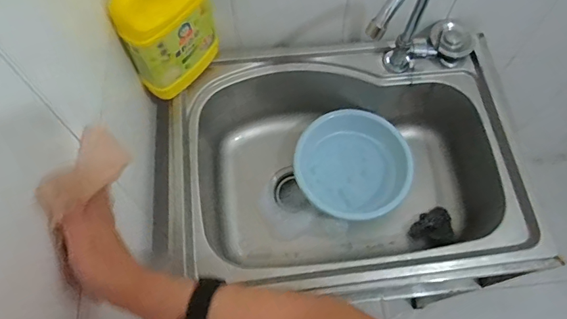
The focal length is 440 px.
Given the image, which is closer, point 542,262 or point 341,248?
point 542,262

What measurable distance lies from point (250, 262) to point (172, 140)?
0.876ft

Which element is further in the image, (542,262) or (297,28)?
(297,28)

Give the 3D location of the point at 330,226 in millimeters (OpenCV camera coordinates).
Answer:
(93, 131, 860)

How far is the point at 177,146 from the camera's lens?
73.1 centimetres

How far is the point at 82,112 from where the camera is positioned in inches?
28.76

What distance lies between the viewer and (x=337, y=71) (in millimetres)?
803

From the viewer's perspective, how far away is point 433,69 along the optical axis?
0.821m

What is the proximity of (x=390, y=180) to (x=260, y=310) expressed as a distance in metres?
0.550

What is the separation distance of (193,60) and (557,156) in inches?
56.14

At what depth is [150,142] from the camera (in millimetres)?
790

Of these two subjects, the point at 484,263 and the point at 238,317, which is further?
the point at 484,263

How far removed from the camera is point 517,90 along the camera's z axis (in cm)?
148.6

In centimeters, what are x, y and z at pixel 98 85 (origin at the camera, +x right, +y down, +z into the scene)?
(-30.3, -12.3, 73.2)

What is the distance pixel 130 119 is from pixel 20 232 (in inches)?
16.68

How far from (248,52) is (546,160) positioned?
127.0 cm

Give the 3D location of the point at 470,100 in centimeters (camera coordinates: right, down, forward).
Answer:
(34.6, -10.9, 79.6)

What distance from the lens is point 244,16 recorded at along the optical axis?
77.2 cm

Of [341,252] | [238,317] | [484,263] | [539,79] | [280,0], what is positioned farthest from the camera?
[539,79]

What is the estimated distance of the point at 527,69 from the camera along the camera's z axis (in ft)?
4.605

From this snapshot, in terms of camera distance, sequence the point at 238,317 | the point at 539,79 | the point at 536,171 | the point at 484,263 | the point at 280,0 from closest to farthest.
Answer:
the point at 238,317 → the point at 484,263 → the point at 280,0 → the point at 539,79 → the point at 536,171

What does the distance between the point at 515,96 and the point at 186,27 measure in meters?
1.287

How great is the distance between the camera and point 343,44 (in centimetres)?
82.6
